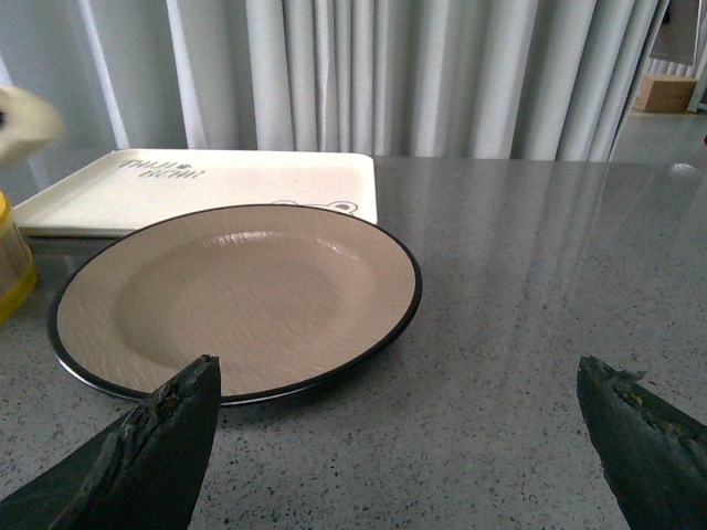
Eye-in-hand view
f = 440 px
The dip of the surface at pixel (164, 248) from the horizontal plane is 32 degrees.
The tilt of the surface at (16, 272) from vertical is 3 degrees.
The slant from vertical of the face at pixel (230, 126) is 5 degrees.
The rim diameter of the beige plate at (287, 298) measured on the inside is 19.8 centimetres.
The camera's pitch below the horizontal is 29 degrees.
